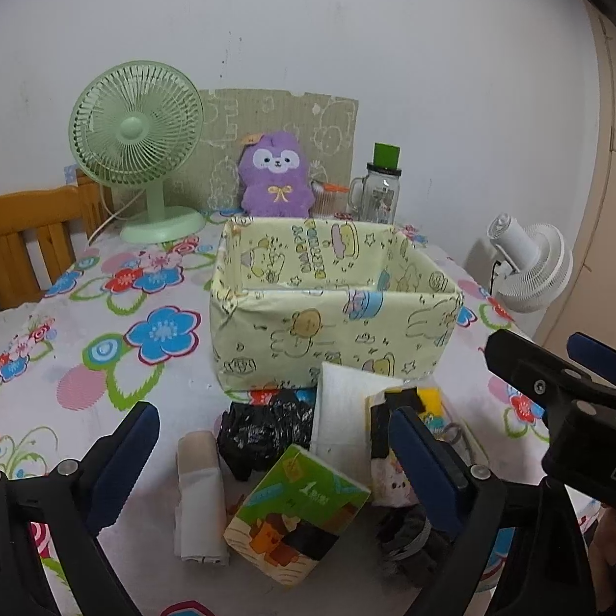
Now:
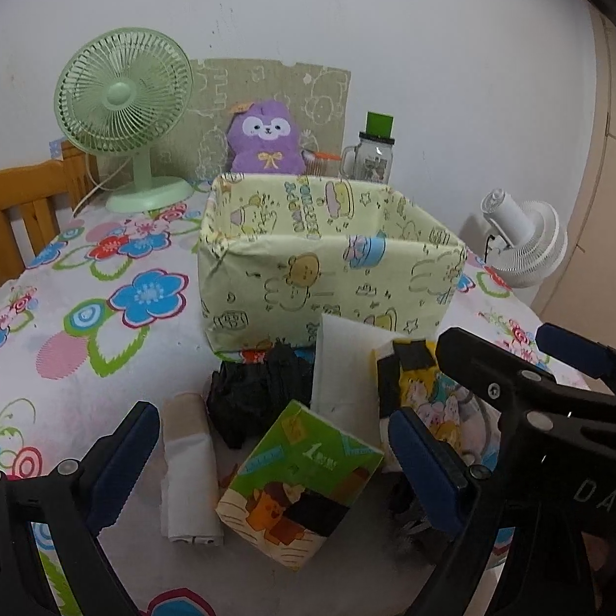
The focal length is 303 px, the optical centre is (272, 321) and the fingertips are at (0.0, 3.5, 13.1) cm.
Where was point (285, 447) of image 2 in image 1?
[284, 484]
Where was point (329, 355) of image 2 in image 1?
[328, 401]
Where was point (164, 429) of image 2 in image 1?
[178, 463]
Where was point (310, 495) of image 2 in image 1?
[305, 525]
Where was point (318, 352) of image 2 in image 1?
[318, 399]
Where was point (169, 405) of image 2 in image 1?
[183, 441]
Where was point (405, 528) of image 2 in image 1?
[390, 554]
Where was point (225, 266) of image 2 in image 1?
[234, 320]
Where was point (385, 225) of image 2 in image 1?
[388, 264]
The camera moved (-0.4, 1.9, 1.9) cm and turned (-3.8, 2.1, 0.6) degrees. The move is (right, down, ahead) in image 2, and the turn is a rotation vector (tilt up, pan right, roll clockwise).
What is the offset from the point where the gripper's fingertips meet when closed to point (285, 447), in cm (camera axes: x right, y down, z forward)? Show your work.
Match in image 1: (284, 484)
Lens distortion: too large to triangulate
Depth: about 13.6 cm
Right of the camera: about 0.6 cm
Down from the camera: about 6.0 cm
Offset = (right, down, depth) - fingertips = (0.6, 6.0, 13.6) - (0.0, 3.5, 13.1) = (0.6, 2.5, 0.5) cm
Between the fingers? no
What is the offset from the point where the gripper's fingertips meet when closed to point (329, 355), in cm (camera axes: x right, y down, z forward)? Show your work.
Match in image 1: (328, 401)
Lens distortion: too large to triangulate
Depth: about 17.7 cm
Right of the camera = (x - centre x) * depth / focal length = (329 - 272) * 17.7 / 303 = 3.3 cm
Down from the camera = (y - centre y) * depth / focal length = (355 - 321) * 17.7 / 303 = 2.0 cm
Offset = (right, down, depth) - fingertips = (3.3, 2.0, 17.7) - (0.0, 3.5, 13.1) = (3.3, -1.5, 4.6) cm
Between the fingers? no
